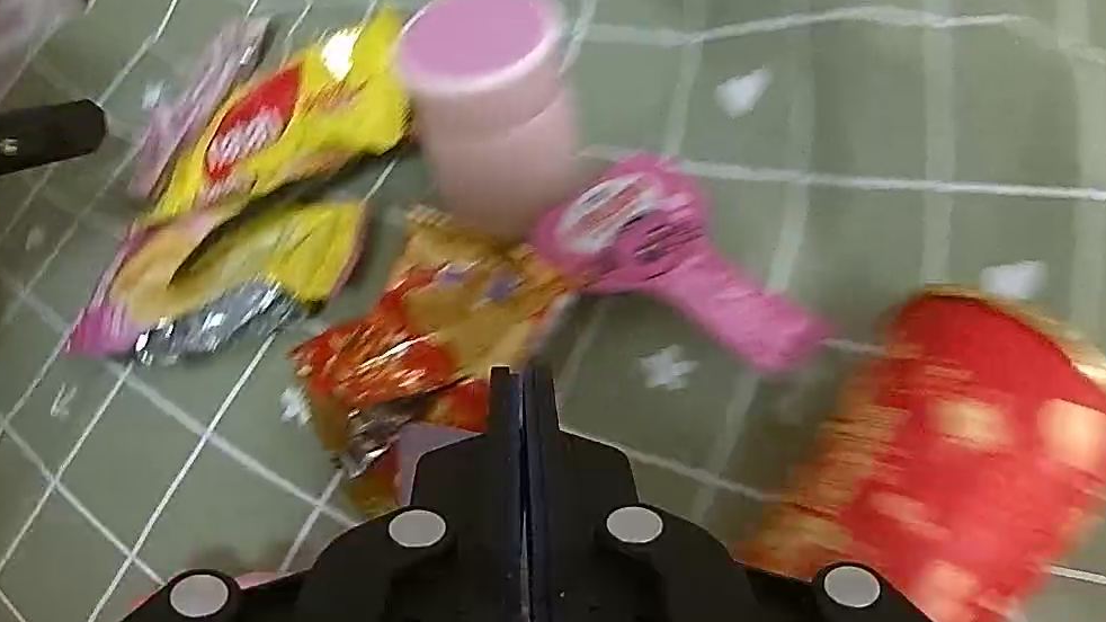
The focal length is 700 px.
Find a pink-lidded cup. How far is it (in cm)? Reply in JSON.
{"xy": [496, 104], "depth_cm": 18.9}
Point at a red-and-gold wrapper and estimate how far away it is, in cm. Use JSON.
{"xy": [429, 339], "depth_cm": 18.6}
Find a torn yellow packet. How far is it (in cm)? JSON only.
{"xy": [250, 259], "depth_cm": 22.4}
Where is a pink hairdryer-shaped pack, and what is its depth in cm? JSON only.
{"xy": [657, 250], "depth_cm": 19.7}
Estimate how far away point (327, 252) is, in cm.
22.1
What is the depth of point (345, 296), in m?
0.227
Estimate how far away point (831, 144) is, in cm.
19.4
